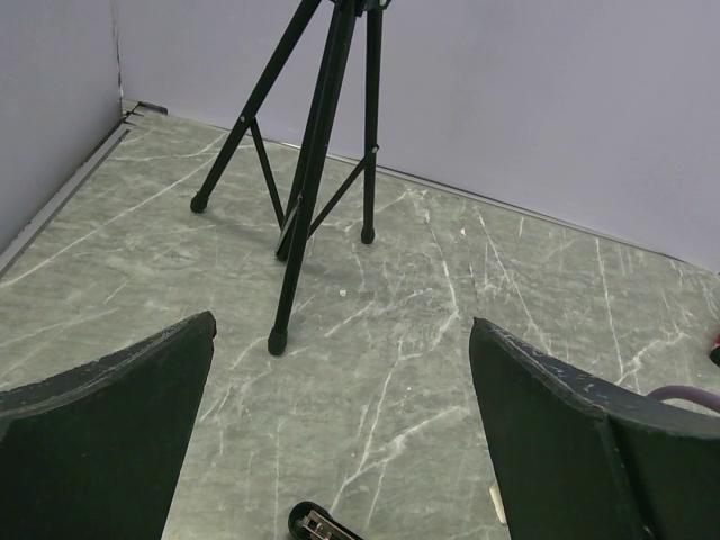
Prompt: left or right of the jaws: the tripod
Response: Left.

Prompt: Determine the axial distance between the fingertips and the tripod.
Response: ~18.9 centimeters.

